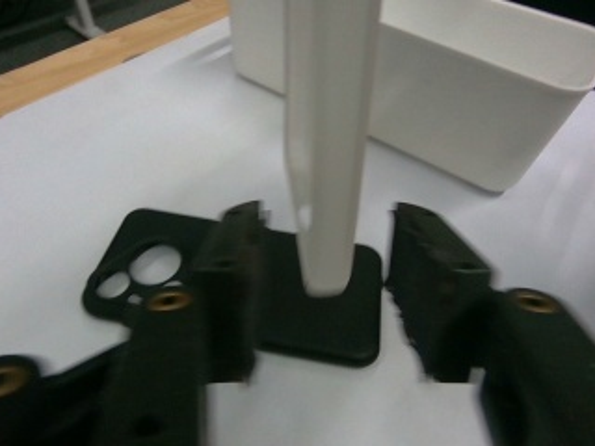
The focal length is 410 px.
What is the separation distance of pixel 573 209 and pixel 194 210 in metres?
0.281

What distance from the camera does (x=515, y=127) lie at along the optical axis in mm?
260

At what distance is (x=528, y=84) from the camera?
23.8cm

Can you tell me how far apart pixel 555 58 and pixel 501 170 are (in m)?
0.107

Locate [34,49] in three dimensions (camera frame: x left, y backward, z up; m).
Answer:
(1.030, -1.550, 0.680)

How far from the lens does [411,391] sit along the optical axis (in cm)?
20.9

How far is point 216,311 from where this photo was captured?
0.079m

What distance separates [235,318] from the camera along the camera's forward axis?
79 mm

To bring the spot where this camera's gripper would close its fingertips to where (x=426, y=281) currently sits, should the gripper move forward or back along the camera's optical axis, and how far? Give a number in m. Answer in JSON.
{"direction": "back", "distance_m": 0.034}

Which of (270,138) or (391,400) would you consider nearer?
(391,400)

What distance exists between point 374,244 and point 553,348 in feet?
0.686

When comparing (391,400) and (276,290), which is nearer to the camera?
(391,400)

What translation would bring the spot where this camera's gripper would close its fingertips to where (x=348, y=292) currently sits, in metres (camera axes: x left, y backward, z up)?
(-0.022, -0.119, -0.032)

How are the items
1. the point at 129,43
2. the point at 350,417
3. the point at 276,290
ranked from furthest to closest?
the point at 129,43
the point at 276,290
the point at 350,417

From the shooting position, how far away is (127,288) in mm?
218

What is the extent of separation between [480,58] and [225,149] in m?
0.186

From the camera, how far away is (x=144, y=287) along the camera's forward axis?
0.220 m

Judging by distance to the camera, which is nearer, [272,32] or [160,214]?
[160,214]

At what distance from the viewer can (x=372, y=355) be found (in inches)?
8.29

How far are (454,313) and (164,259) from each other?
19.6cm

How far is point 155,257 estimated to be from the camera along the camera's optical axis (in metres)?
0.238

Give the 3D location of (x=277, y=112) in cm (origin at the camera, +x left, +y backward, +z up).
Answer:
(1.7, -35.2, 9.6)

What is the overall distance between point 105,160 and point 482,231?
0.912 ft

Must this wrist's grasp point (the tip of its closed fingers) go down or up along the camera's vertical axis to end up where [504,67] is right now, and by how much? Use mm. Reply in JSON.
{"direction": "up", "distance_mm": 100}

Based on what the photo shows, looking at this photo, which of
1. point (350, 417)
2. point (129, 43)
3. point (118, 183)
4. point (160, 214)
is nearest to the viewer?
point (350, 417)

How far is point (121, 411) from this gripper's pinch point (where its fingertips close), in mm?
71

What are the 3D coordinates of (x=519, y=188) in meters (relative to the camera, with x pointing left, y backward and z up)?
(-0.173, -0.316, 0.027)
